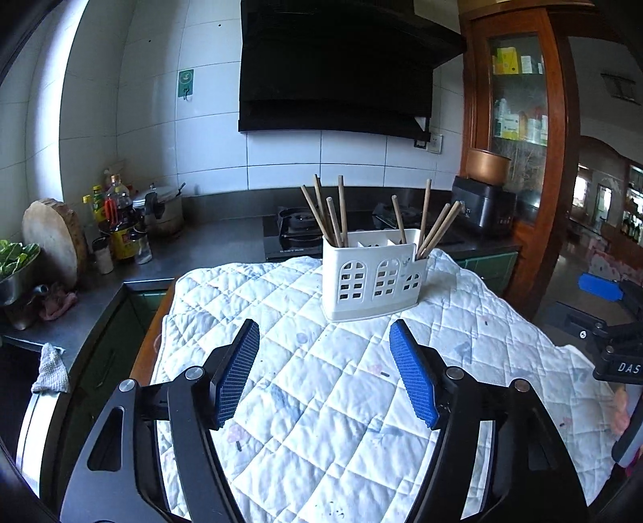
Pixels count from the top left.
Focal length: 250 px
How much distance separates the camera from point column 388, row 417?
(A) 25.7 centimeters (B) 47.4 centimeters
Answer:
A
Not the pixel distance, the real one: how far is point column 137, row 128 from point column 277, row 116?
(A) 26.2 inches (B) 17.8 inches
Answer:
A
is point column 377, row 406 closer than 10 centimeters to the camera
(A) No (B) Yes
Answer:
A
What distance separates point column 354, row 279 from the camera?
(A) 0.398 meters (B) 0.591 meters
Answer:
A
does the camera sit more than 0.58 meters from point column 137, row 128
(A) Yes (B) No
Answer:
A
